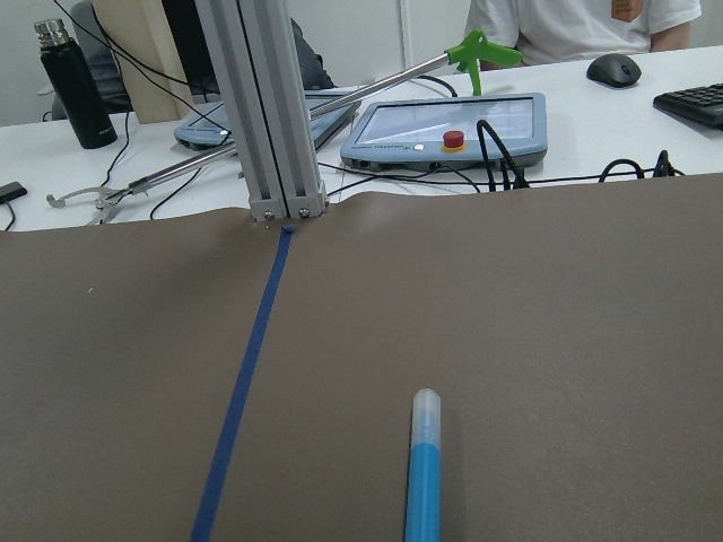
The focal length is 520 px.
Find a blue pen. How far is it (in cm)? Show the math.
Pixel: (425, 456)
Endpoints: (409, 465), (440, 465)
Span in the image = 440 - 409 = 31 px
Actual span ≈ 1.6 cm
Depth = focal length × actual span / span in the image = 520 × 1.6 / 31 = 26.8 cm
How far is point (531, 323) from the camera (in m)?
0.356
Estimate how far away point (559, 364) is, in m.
0.326
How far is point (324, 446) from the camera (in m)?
0.303
